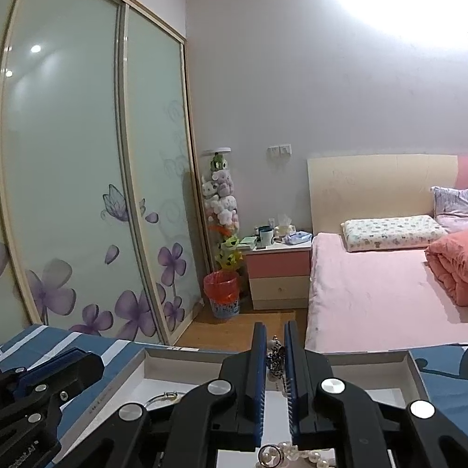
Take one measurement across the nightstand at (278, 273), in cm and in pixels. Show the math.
True size ≈ 45.5 cm
Endpoints: (277, 242), (280, 308)
Size in the image = √((280 - 277)² + (308 - 242)²) = 66 px
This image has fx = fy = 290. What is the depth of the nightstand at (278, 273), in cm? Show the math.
Depth = focal length × true size / size in the image = 290 × 45.5 / 66 = 199.9 cm
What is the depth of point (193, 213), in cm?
210.8
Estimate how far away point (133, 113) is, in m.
1.328
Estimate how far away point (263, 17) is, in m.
1.673
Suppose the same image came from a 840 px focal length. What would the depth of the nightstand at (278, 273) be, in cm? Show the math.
Depth = focal length × true size / size in the image = 840 × 45.5 / 66 = 579.1 cm
